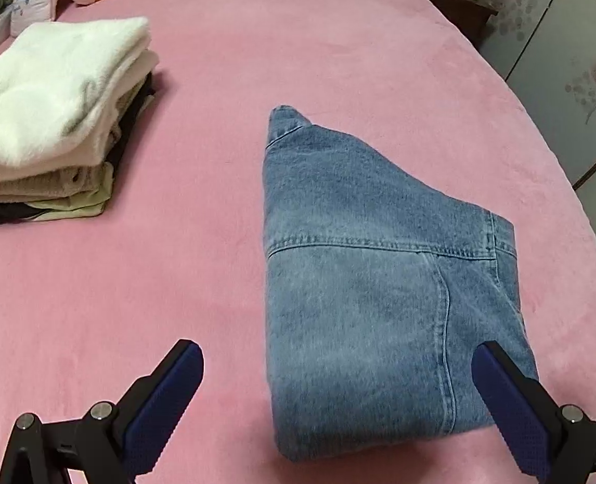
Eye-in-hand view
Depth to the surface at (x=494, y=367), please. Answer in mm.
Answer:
roughly 82 mm
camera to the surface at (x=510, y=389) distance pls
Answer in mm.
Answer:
roughly 69 mm
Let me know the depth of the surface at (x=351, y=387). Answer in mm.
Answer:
roughly 224 mm
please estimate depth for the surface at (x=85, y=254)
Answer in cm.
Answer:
roughly 31.7 cm
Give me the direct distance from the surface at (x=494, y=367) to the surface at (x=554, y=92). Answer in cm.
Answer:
roughly 151.1 cm
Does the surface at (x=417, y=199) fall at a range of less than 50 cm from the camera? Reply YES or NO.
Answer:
YES
